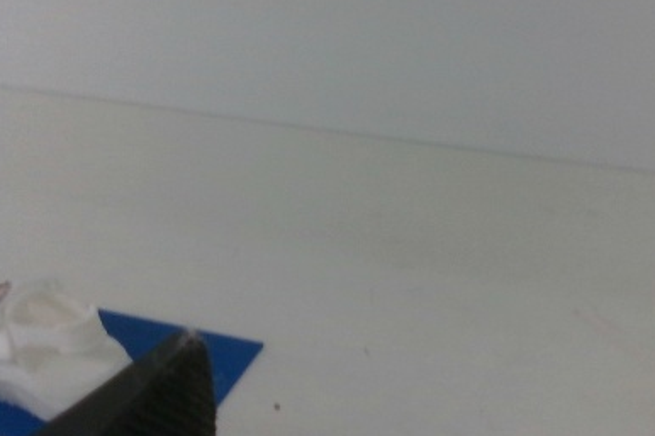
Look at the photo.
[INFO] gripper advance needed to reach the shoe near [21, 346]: 211 mm
